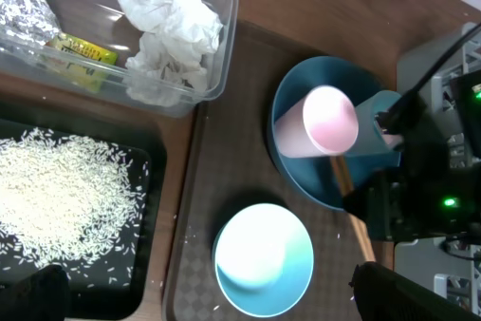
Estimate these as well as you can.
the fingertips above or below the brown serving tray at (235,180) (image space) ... below
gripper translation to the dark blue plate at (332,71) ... right: 6.5 inches; up: 0.4 inches; forward: 14.1 inches
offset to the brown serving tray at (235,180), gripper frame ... right: 1.3 inches; down: 4.2 inches; forward: 10.6 inches
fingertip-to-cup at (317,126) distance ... 11.6 inches
